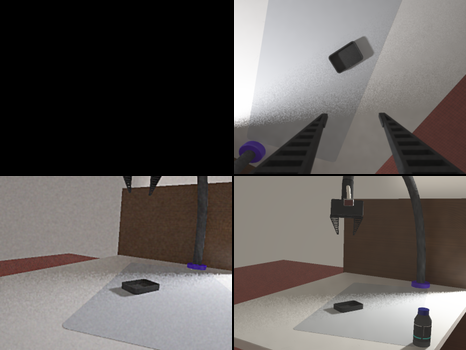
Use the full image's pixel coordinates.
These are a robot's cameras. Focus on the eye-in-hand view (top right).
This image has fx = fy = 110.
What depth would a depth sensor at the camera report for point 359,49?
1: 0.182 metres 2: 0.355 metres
2
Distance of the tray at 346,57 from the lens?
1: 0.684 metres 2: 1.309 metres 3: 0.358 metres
3
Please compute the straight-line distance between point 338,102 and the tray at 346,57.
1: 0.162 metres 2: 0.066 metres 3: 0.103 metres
1
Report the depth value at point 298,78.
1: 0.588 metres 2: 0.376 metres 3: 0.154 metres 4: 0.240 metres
2
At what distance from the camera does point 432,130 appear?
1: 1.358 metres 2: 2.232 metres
1
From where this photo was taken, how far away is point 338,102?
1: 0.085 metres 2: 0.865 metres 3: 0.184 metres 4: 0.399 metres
4
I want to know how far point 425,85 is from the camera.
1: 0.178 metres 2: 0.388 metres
2
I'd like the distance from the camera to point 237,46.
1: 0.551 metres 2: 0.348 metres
2
